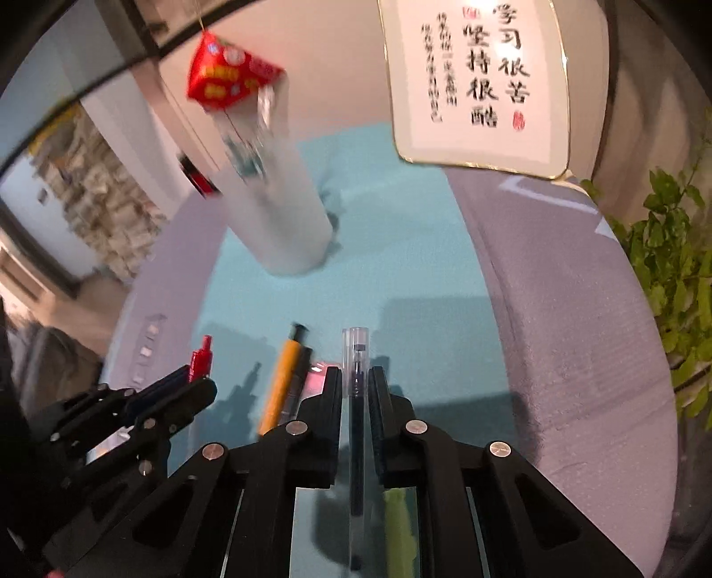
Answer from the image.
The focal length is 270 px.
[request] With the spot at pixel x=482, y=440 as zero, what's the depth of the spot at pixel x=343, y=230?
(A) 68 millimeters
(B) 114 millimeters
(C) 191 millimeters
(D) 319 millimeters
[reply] B
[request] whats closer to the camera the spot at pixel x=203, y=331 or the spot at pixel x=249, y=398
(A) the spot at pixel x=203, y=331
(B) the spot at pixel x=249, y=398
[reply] B
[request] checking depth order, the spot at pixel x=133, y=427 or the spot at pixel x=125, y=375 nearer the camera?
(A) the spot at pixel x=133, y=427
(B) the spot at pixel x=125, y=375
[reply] A
